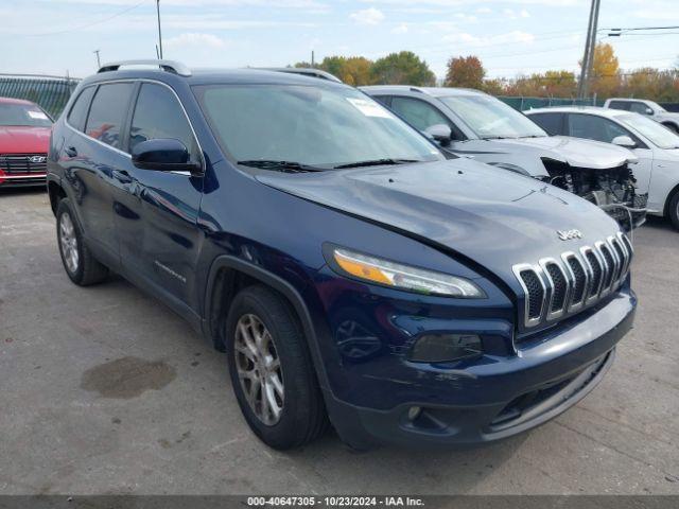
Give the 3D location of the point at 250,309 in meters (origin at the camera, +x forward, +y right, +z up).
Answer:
(2.73, -0.41, -0.25)

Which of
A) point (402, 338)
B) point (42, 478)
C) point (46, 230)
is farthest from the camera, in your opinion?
point (46, 230)

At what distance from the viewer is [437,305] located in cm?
218

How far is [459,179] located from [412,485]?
158cm

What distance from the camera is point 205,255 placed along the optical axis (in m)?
3.00

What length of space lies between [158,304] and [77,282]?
3.09 feet

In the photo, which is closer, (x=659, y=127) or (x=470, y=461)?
(x=470, y=461)

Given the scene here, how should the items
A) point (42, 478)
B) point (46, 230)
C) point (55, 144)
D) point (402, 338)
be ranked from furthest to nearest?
point (46, 230)
point (55, 144)
point (42, 478)
point (402, 338)

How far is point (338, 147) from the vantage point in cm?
342

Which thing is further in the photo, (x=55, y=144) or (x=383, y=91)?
(x=383, y=91)

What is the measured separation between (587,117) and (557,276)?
6996 millimetres

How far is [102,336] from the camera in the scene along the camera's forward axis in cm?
417

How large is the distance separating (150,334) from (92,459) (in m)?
1.51

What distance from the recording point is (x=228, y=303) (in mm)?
3055

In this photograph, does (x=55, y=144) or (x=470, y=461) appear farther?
(x=55, y=144)

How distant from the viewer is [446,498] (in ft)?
8.34

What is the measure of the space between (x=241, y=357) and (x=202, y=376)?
74cm

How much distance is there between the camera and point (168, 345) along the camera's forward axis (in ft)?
13.3

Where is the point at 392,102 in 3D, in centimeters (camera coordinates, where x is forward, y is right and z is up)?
(742, 67, 193)

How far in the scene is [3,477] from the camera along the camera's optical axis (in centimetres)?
263

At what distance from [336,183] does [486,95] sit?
18.2 feet

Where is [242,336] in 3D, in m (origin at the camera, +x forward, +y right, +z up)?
(2.92, -0.48, -0.41)

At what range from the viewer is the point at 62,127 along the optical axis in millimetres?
5227
